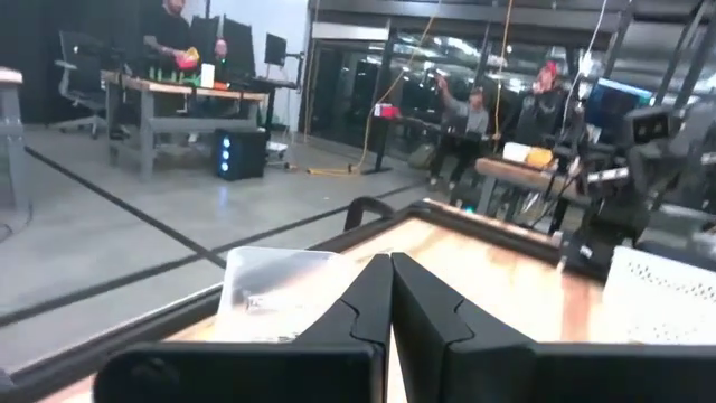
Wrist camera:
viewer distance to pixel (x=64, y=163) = 3.41 metres
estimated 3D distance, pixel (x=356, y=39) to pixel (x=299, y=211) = 2.93 metres
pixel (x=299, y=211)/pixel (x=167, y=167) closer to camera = Pixel (x=299, y=211)
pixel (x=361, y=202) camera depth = 0.76 metres
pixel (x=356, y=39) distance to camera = 5.00 metres
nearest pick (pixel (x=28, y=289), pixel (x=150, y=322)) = Pixel (x=150, y=322)
